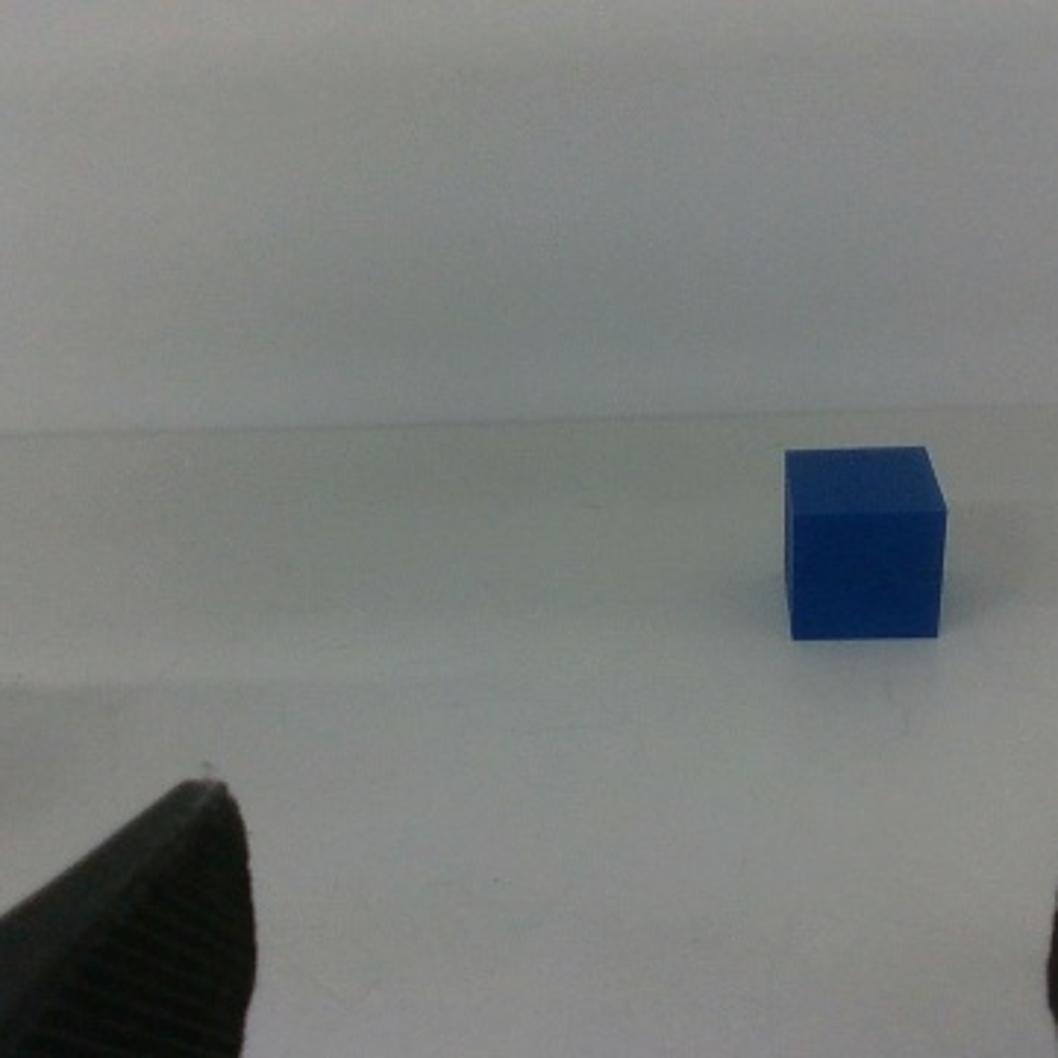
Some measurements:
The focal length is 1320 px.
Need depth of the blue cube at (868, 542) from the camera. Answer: 0.434 m
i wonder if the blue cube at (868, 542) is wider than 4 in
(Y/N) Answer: N
